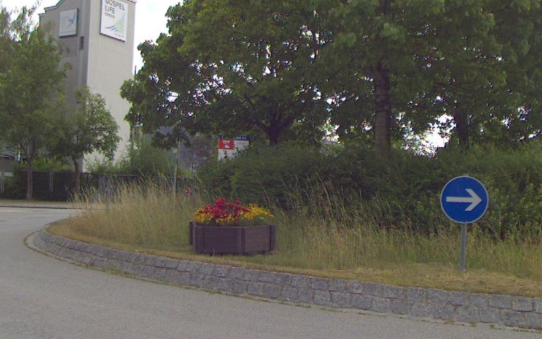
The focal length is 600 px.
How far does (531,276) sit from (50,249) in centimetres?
726

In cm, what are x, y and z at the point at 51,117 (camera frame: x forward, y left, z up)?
(3189, 1196, 271)

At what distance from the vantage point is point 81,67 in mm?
49106

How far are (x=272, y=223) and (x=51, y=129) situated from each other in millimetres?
24018

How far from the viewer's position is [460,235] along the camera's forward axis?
9.74m

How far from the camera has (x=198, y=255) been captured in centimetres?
802

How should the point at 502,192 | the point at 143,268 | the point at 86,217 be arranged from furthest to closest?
the point at 86,217
the point at 502,192
the point at 143,268

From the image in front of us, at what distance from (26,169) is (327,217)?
27.5 metres

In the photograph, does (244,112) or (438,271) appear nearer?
(438,271)

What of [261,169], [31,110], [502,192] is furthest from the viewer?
[31,110]

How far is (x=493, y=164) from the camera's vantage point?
36.2 ft

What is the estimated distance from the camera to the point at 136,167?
35.2 m

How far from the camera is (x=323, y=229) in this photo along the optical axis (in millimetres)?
9425

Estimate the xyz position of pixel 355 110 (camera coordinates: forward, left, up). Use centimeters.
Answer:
(2043, -275, 188)

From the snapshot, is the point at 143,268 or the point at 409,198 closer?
the point at 143,268

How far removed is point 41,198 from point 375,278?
26255 millimetres

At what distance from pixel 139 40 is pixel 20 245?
785 centimetres

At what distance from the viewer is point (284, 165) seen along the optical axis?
39.6ft

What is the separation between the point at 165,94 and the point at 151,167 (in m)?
16.6

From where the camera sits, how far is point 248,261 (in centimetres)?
764

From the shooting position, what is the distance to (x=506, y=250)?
884cm

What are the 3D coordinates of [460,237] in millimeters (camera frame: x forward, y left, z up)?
(9730, -2904, -1022)

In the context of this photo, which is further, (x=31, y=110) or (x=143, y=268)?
(x=31, y=110)
